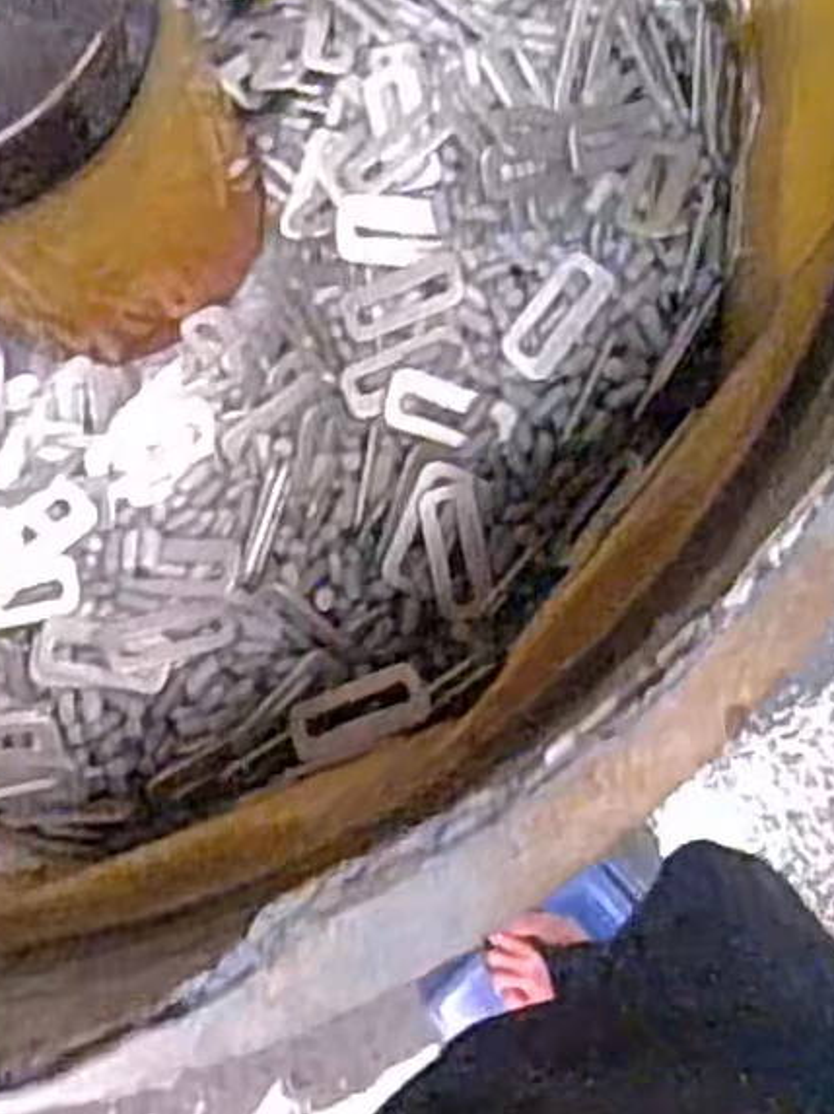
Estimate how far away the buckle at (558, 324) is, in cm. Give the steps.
Opposite edges: (599, 263), (515, 370)
Physical size ≈ 6.1 cm
Apparent size = √((599 − 515)² + (370 − 263)²) = 136 px
Focal length ≈ 1320 px
Distance = focal length × physical size / apparent size = 1320 × 6.1 / 136 = 59.2 cm
